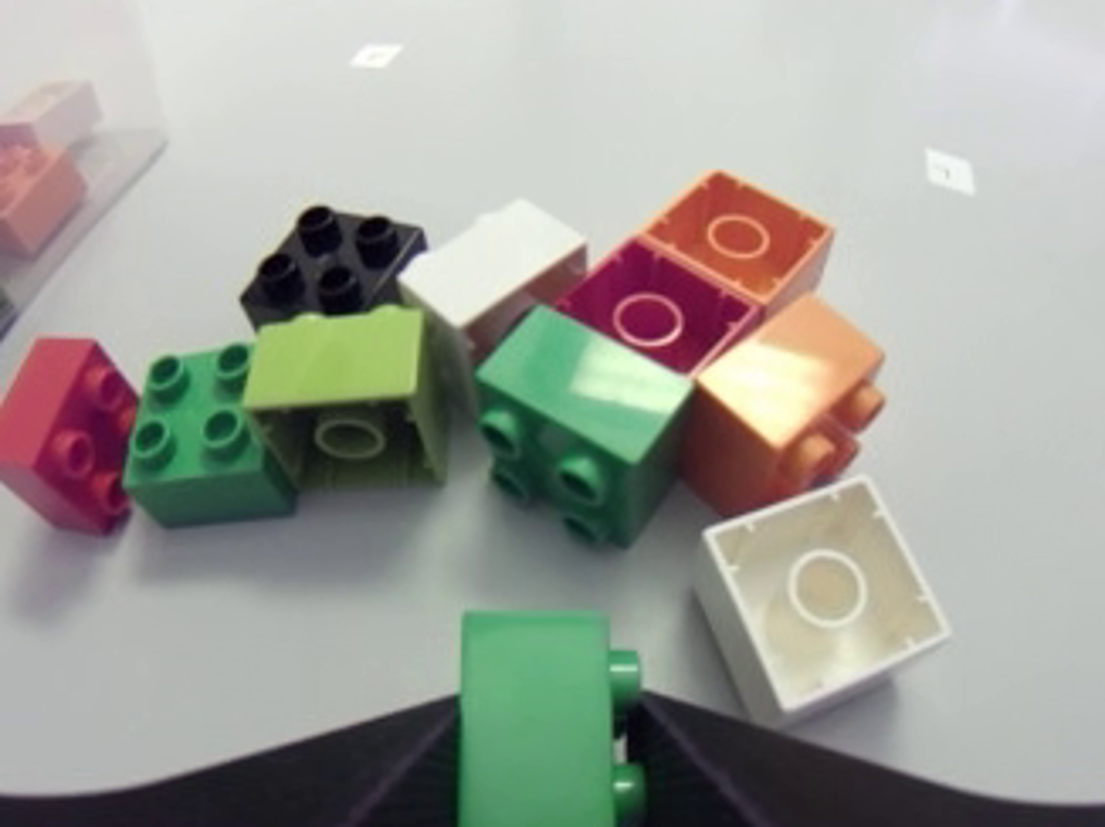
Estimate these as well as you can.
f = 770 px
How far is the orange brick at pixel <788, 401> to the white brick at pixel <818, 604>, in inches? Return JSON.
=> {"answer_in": 1.3}
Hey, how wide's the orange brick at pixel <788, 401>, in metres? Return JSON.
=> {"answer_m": 0.027}
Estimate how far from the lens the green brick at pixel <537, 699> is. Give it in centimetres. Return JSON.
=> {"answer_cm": 9.7}
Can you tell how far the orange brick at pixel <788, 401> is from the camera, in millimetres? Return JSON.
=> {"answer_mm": 120}
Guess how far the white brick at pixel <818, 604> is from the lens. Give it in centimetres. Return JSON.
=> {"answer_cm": 11.5}
